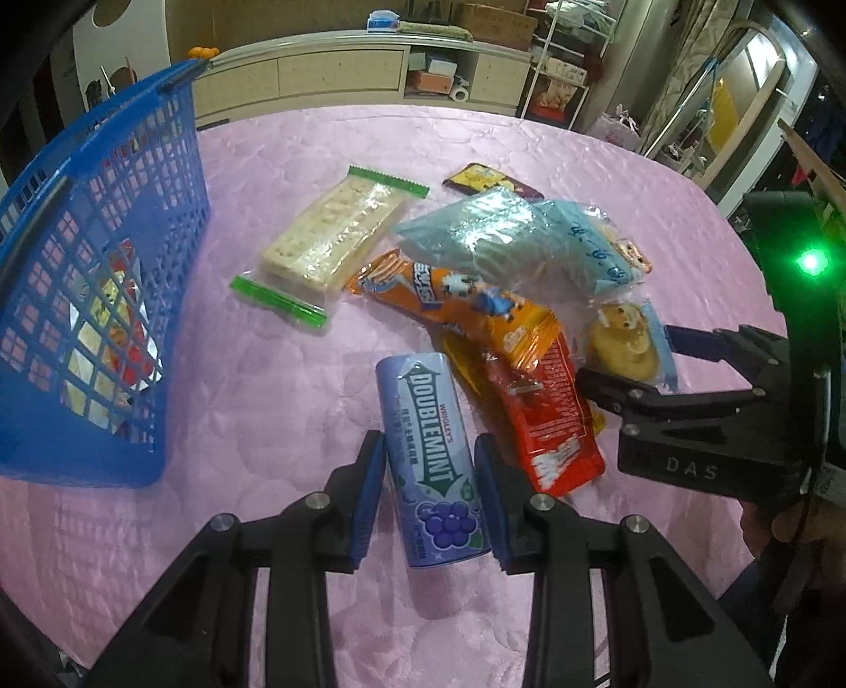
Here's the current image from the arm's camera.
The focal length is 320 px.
Estimate, in the real 3D scene, the distance from the purple Doublemint gum canister at (439, 507) to the long cracker packet at (509, 326). [mm] -> The distance is about 79 mm.
Camera-to-purple Doublemint gum canister range (mm)? -> The depth is 85 mm.
Can I get the width of the purple Doublemint gum canister (mm)? -> 24 mm or so.
